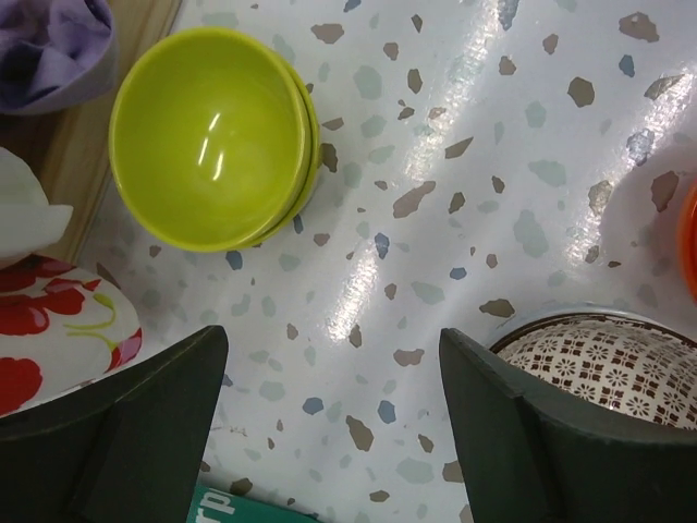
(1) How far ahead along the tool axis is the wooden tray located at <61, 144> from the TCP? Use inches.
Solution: 5.9 in
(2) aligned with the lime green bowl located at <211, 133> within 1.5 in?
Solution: no
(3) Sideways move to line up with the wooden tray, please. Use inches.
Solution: left by 6.9 in
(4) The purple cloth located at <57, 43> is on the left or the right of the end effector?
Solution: left
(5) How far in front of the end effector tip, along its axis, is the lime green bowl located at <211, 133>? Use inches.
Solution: 5.6 in
